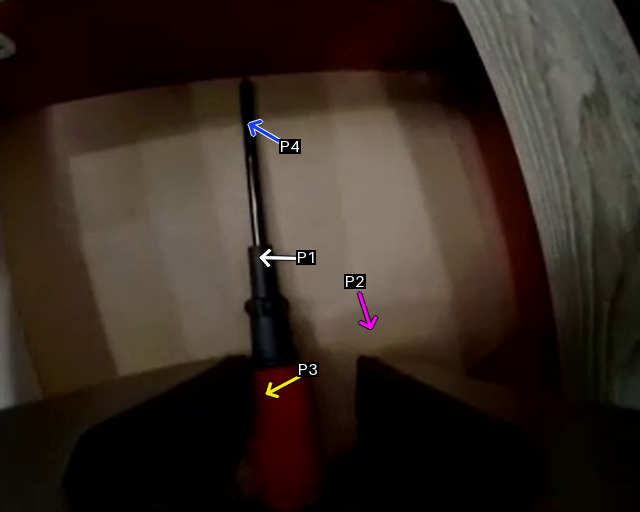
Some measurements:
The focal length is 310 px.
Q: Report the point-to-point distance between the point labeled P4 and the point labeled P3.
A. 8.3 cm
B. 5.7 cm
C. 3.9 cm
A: A
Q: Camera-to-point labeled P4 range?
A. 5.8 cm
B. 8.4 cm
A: B
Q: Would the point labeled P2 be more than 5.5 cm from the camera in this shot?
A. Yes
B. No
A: A
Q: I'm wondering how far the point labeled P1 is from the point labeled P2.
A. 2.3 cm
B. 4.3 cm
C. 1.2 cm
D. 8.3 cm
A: B
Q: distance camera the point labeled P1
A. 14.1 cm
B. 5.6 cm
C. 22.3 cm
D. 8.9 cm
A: D
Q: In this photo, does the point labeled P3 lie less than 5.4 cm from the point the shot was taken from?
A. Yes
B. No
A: B
